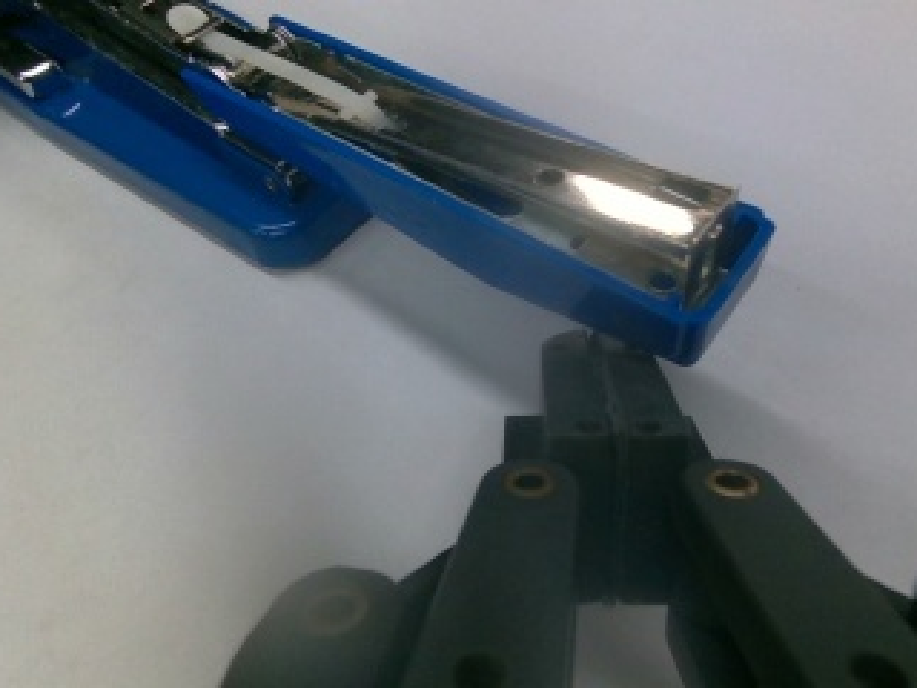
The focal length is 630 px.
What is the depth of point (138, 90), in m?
0.14
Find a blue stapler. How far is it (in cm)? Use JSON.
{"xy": [285, 136], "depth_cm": 11.5}
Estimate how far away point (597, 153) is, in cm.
9.6
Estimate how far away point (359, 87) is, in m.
0.12
